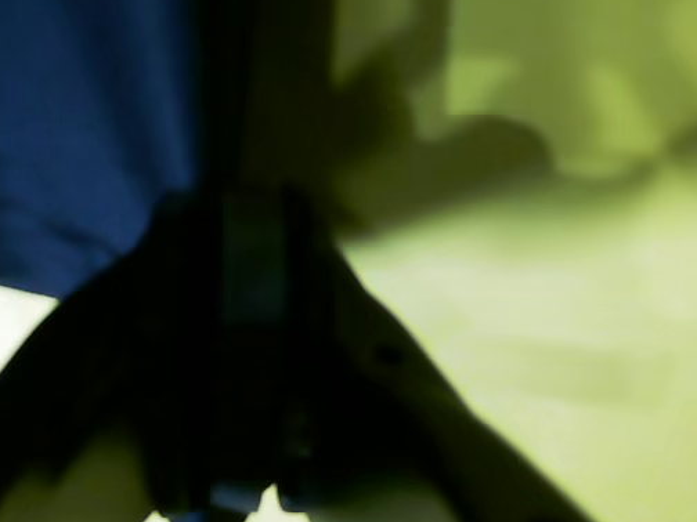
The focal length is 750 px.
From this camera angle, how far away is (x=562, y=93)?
0.452ft

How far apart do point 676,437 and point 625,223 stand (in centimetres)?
4.7

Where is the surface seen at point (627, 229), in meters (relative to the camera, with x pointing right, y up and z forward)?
(0.049, 0.006, 0.145)

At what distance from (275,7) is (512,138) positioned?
5.1 centimetres

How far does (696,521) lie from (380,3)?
123mm

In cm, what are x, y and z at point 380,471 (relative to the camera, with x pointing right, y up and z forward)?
(0.3, -2.2, 8.0)

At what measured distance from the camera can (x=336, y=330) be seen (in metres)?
0.088

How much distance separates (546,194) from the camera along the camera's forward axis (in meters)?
0.147

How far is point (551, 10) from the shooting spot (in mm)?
132

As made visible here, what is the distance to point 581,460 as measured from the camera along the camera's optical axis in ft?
0.554

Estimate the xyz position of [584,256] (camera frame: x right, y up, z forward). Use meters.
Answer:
(0.043, 0.001, 0.149)

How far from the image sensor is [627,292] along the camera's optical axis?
15.1 cm

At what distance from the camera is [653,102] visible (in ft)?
0.442

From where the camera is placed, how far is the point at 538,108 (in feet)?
0.459

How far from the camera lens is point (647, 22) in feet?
0.426

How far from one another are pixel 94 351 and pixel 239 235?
0.082 ft
